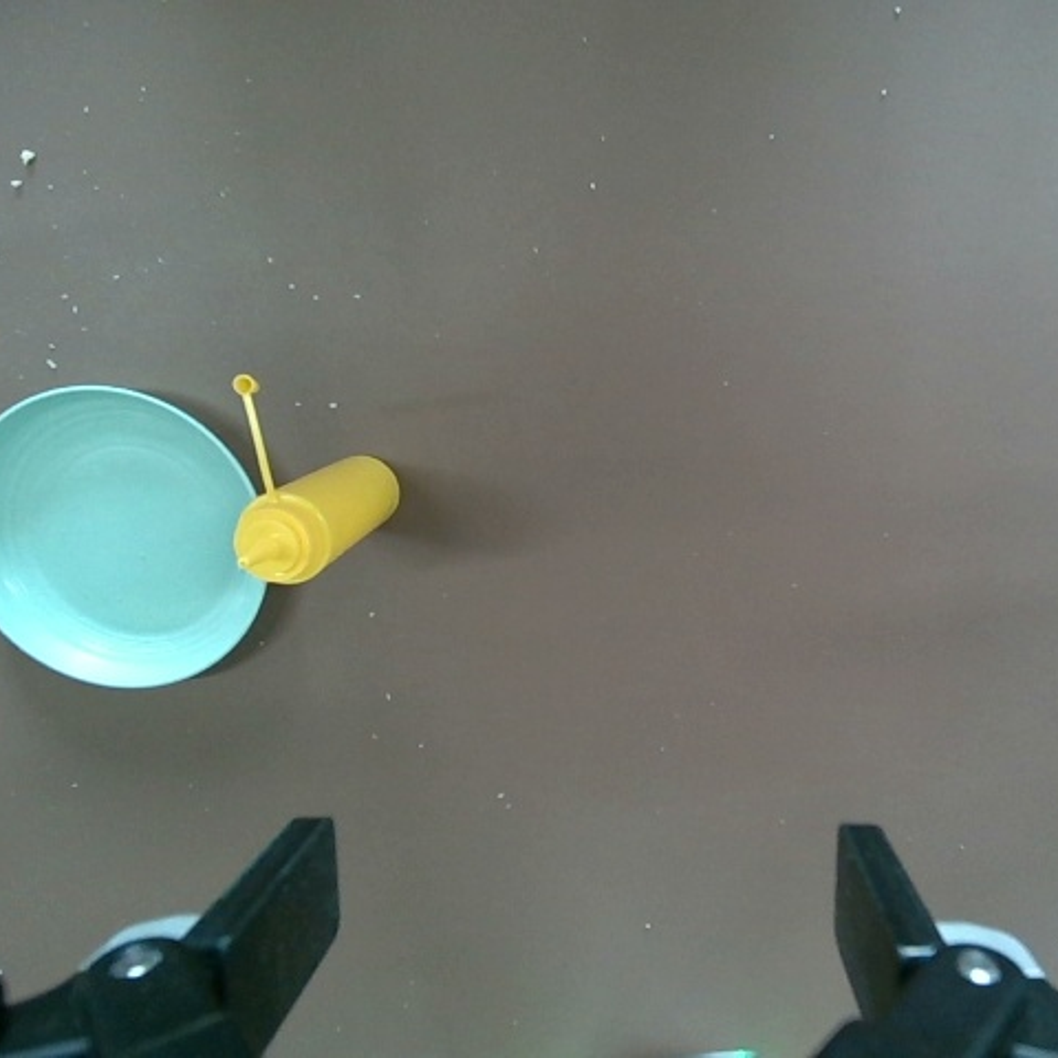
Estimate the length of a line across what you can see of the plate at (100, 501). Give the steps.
Real size ≈ 19.7 cm
Edges: (88, 387), (123, 687)
Apparent size = √((123 − 88)² + (687 − 387)²) = 302 px
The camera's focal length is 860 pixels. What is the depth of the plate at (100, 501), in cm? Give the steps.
Distance = focal length × real size / apparent size = 860 × 19.7 / 302 = 56.1 cm
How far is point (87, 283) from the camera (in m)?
0.529
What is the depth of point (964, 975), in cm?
10.2
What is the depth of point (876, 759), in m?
0.611
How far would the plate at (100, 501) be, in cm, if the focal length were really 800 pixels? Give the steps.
Distance = focal length × real size / apparent size = 800 × 19.7 / 302 = 52.2 cm
